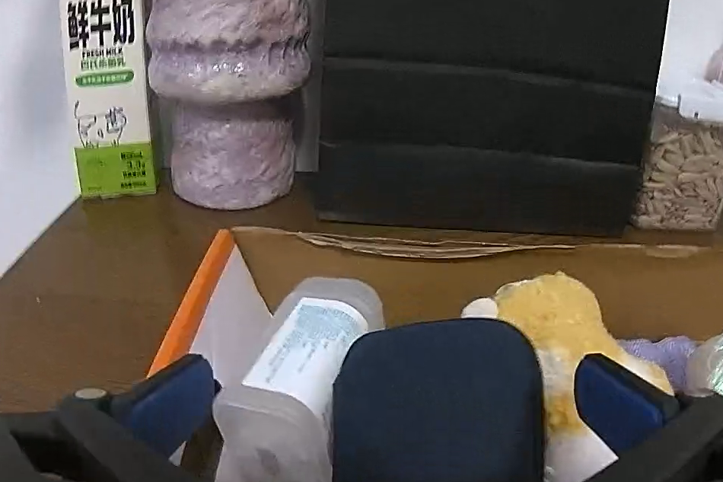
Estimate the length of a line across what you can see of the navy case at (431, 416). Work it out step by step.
Physical size ≈ 7.1 cm
Edge pixels: (332, 416), (543, 416)
Size in the image = 543 − 332 = 211 px
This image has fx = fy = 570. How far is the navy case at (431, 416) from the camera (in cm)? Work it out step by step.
Distance = focal length × physical size / size in the image = 570 × 7.1 / 211 = 19.2 cm
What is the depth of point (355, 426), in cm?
18.1
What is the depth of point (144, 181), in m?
0.463
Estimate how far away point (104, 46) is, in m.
0.402
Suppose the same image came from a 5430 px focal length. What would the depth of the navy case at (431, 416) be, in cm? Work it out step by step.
Distance = focal length × physical size / size in the image = 5430 × 7.1 / 211 = 182.7 cm
